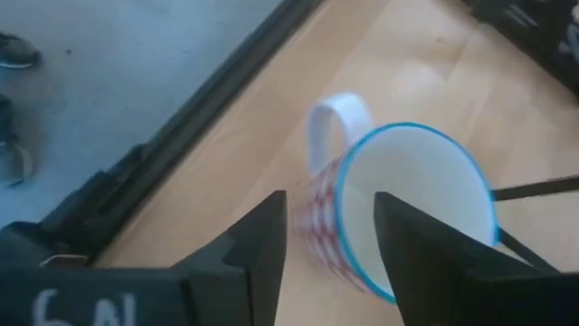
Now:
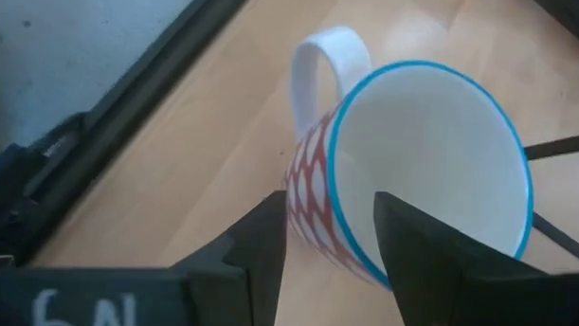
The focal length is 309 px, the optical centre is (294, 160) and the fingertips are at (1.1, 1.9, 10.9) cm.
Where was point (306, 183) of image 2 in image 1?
[318, 211]
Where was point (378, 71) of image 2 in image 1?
[376, 131]
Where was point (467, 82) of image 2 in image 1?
[447, 140]
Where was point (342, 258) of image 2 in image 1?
[346, 269]
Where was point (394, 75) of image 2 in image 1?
[389, 133]
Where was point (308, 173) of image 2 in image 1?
[321, 205]
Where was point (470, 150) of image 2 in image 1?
[450, 193]
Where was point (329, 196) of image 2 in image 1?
[336, 222]
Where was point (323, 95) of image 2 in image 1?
[333, 145]
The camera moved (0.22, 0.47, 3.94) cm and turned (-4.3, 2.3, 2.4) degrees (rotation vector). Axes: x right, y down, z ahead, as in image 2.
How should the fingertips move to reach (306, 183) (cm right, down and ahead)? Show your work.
Match in image 1: (318, 211)
Lens distortion: small
With the camera's turn undone = (318, 211) rotated by (4.3, -2.3, -2.4) degrees = (307, 187)
Disparity in y = 187 − 183 = 4 px, too small to triangulate
Estimated depth ≈ 11.4 cm
Right of the camera = (x − centre x) × depth / focal length = (306 − 294) × 11.4 / 309 = 0.4 cm
Down from the camera = (y − centre y) × depth / focal length = (183 − 160) × 11.4 / 309 = 0.8 cm
From the fingertips = (right, down, depth) − fingertips = (0.4, 0.8, 11.4) − (1.1, 1.9, 10.9) = (-0.7, -1.1, 0.5) cm
Between the fingers? maybe
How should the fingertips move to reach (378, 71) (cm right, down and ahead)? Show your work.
Match in image 1: (376, 131)
Lens distortion: small
With the camera's turn undone = (376, 131) rotated by (4.3, -2.3, -2.4) degrees = (362, 105)
Disparity in y = 105 − 71 = 34 px
Pixels from centre = 105 − 160 = -55 px
Depth = (focal length × move down − pixels from centre × move ahead) / disparity = (309 × 0.47 − (-55) × 3.94) / 34 = (145.23 − (-216.7)) / 34 = 361.93 / 34 = 10.6 cm
Right of the camera = (x − centre x) × depth / focal length = (378 − 294) × 10.6 / 309 = 2.9 cm
Down from the camera = (y − centre y) × depth / focal length = (71 − 160) × 10.6 / 309 = -3.1 cm
From the fingertips = (right, down, depth) − fingertips = (2.9, -3.1, 10.6) − (1.1, 1.9, 10.9) = (1.8, -5.0, -0.3) cm
Between the fingers? no
